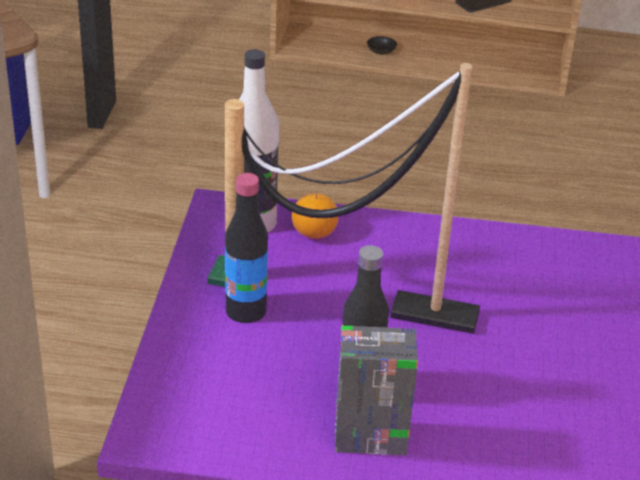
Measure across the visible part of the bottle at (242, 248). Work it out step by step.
True size ≈ 5.8 cm
Endpoints: (225, 248), (267, 248)
Size in the image = 267 - 225 = 42 px
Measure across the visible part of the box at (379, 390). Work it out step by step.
True size ≈ 9.4 cm
Endpoints: (337, 388), (413, 393)
Size in the image = sqrt((413 - 337)^2 + (393 - 388)^2) = 76 px
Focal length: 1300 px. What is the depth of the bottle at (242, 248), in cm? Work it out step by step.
Depth = focal length * true size / size in the image = 1300 * 5.8 / 42 = 179.5 cm
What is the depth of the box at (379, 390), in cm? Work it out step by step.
Depth = focal length * true size / size in the image = 1300 * 9.4 / 76 = 160.8 cm
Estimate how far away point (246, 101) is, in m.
1.911
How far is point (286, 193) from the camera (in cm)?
342.9
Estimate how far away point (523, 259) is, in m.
2.013
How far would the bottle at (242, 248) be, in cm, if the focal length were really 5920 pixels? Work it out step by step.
Depth = focal length * true size / size in the image = 5920 * 5.8 / 42 = 817.5 cm
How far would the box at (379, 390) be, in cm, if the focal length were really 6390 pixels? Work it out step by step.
Depth = focal length * true size / size in the image = 6390 * 9.4 / 76 = 790.3 cm
